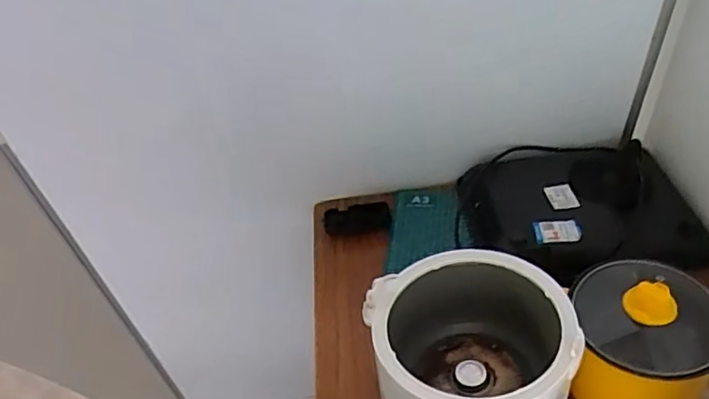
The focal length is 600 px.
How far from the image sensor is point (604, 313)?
2.176ft

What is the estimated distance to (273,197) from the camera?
1.254 meters

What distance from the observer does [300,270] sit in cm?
133.9

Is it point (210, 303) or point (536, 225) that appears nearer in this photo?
point (536, 225)

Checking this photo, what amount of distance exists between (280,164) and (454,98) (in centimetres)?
40.5

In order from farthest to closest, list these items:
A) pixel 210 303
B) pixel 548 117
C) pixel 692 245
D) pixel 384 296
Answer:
pixel 210 303, pixel 548 117, pixel 692 245, pixel 384 296

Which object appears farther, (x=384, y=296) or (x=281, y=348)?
(x=281, y=348)

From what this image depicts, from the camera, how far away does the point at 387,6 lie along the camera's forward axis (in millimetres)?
649

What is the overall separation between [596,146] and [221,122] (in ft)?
2.175

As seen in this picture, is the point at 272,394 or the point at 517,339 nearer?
the point at 517,339

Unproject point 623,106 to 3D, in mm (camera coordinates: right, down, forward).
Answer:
(447, -152, 972)

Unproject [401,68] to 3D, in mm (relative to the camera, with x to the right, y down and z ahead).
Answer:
(66, -175, 826)

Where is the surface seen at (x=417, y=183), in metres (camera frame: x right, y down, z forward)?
(0.125, -0.029, 1.143)

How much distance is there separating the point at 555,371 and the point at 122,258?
1.132 m

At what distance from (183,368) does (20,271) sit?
538 mm

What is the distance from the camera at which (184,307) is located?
145.0 centimetres

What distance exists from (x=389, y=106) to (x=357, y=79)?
82 mm

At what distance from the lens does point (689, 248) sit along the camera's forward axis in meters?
0.802

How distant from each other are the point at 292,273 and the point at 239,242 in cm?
13.5

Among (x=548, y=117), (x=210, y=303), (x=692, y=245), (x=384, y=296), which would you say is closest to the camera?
(x=384, y=296)

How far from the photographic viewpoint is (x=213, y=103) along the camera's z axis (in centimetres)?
104.9

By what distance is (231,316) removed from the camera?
56.44 inches

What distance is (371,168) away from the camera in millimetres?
1161
